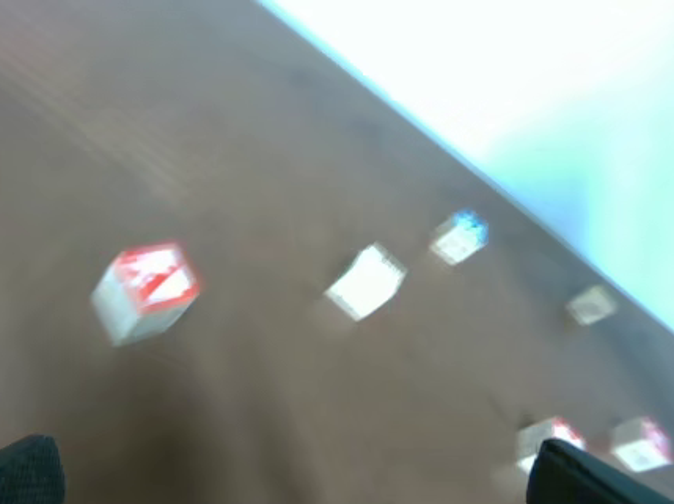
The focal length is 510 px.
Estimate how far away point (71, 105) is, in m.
0.302
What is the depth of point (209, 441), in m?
0.237
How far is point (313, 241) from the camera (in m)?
0.362
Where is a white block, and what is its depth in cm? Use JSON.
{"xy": [641, 445], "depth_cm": 42.4}
